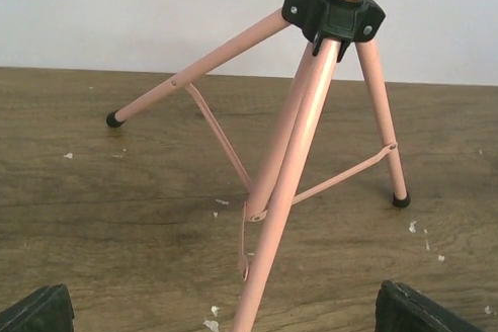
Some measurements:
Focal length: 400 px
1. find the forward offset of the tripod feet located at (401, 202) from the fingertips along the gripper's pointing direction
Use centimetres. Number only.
34.5
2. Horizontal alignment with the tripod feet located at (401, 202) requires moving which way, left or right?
right
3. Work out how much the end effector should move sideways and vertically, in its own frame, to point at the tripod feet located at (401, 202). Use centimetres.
right by 21.8, then down by 17.5
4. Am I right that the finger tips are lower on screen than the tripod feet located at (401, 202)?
yes
